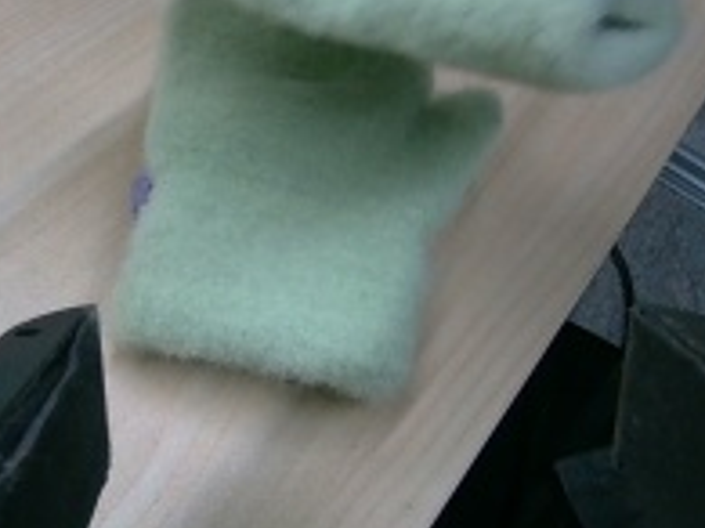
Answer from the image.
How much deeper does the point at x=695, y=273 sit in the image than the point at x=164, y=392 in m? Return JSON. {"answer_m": 1.146}
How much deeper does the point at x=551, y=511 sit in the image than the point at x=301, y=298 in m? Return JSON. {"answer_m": 0.109}
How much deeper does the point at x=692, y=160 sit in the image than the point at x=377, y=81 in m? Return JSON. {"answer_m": 1.285}
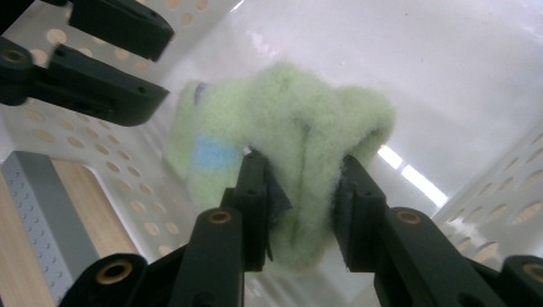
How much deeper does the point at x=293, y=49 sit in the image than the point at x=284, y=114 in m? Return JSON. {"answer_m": 0.097}
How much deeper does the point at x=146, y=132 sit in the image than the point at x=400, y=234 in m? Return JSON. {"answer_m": 0.137}
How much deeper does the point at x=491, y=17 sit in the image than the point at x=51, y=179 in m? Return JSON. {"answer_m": 0.031}
